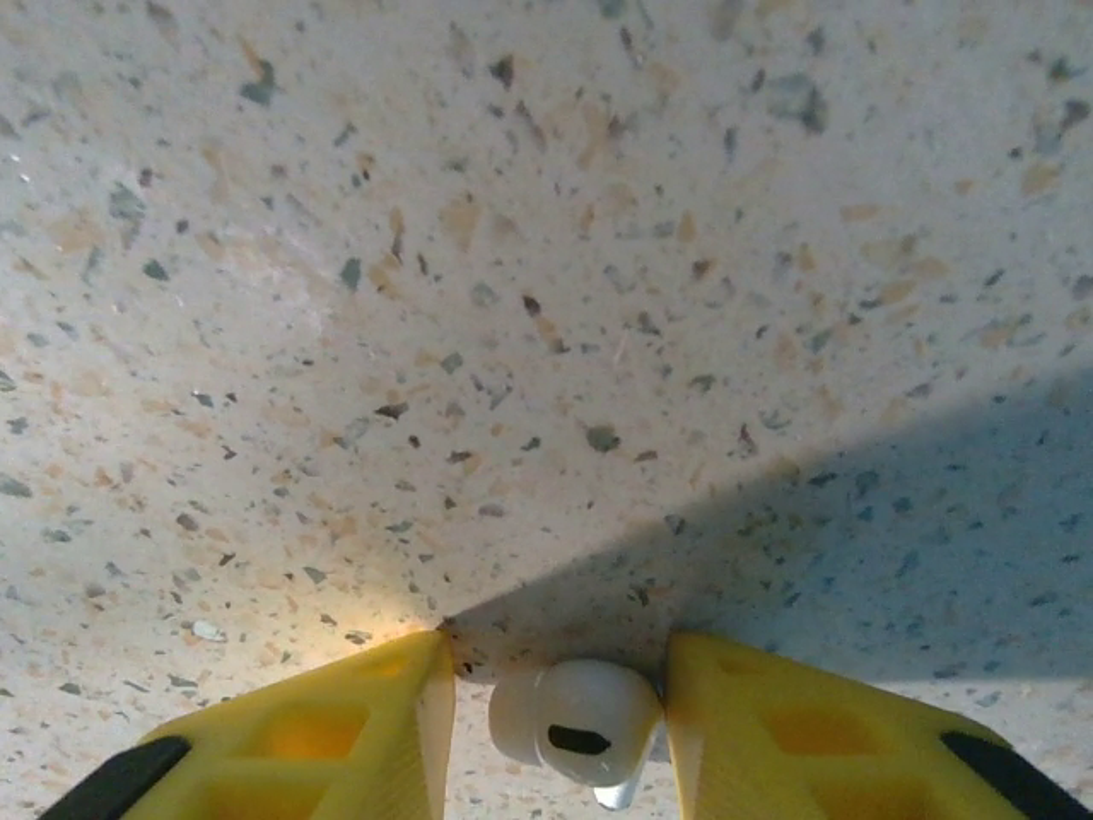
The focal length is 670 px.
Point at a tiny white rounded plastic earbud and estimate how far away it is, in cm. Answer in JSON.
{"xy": [571, 720], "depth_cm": 8.6}
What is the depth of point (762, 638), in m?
0.089
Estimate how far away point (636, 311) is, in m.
0.065
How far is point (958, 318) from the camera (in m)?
0.064
